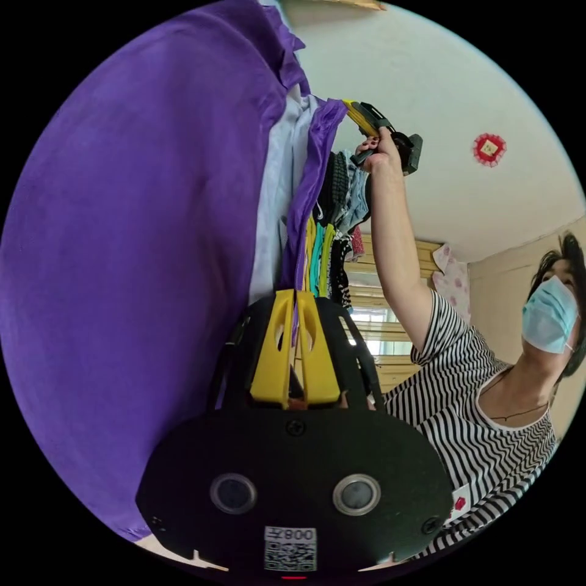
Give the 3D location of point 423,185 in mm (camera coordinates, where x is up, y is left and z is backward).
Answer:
(979, -1115, -1037)

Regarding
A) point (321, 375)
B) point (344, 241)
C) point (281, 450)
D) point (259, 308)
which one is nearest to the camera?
point (281, 450)

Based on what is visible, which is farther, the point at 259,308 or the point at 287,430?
the point at 259,308

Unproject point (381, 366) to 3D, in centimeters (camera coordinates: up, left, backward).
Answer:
(-93.0, -118.2, -206.6)

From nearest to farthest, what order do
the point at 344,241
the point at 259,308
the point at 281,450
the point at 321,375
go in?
1. the point at 281,450
2. the point at 321,375
3. the point at 259,308
4. the point at 344,241

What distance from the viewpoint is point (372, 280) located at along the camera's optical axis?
2172 millimetres

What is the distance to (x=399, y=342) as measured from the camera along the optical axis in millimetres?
2126

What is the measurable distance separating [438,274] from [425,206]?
1248 millimetres

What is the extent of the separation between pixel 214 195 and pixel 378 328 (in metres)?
2.432

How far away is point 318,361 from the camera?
0.074 meters

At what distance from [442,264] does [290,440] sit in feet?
10.125

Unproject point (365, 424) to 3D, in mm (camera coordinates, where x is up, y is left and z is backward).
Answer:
(-43, -24, -46)

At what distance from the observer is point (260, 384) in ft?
0.214

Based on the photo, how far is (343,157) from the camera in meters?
0.818

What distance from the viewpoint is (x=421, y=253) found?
2096 millimetres

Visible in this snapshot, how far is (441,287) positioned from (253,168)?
2.945m

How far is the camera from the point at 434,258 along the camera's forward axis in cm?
205.4

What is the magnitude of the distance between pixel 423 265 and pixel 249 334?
2.828m

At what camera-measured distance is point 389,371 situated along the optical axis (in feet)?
6.656

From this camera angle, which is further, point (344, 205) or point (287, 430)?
point (344, 205)

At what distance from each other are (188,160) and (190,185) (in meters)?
0.018

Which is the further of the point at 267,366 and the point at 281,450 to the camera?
the point at 267,366

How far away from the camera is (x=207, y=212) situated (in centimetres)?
10.7
